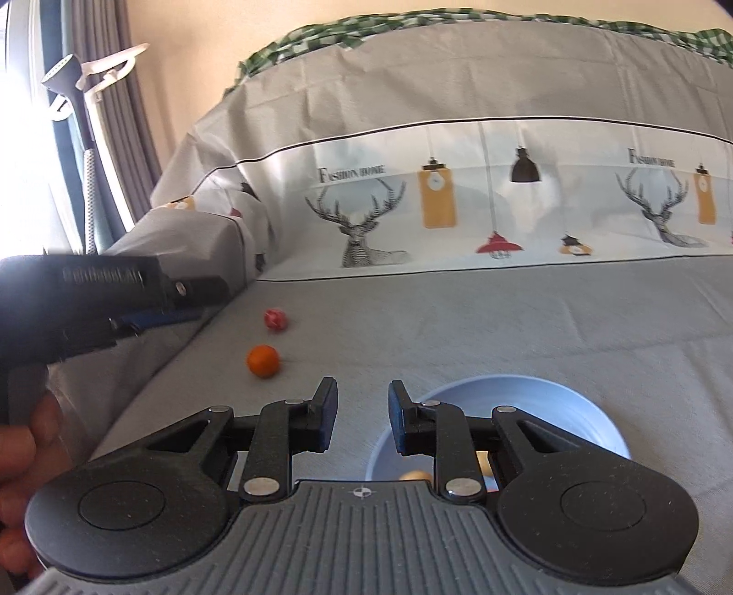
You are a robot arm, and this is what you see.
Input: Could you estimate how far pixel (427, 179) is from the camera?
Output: 58.3 centimetres
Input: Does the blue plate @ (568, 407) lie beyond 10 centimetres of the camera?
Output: yes
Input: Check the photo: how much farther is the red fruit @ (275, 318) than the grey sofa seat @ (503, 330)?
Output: 7.8 centimetres
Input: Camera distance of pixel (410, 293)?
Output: 48.8 centimetres
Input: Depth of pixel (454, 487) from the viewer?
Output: 5.7 centimetres
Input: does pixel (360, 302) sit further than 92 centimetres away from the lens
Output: no
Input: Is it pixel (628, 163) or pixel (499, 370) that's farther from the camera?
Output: pixel (628, 163)
